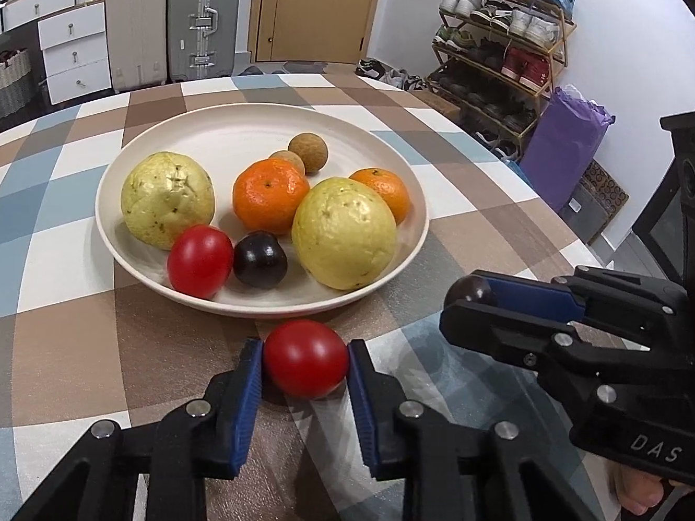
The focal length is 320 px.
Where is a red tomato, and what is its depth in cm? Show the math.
Location: (305, 366)
Opposite edges: (263, 359), (348, 359)
Apparent size = 348 − 263 = 85 px
Actual size ≈ 3.0 cm
Distance = focal length × actual size ÷ apparent size = 320 × 3.0 ÷ 85 = 11.3 cm
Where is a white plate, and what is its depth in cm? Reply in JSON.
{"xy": [262, 125], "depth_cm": 24.5}
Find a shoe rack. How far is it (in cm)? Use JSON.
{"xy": [496, 57], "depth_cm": 107.0}
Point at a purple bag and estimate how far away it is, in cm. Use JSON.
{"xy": [563, 146], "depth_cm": 90.4}
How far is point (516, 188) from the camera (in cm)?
27.8
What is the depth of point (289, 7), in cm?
164.5
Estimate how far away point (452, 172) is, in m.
0.270
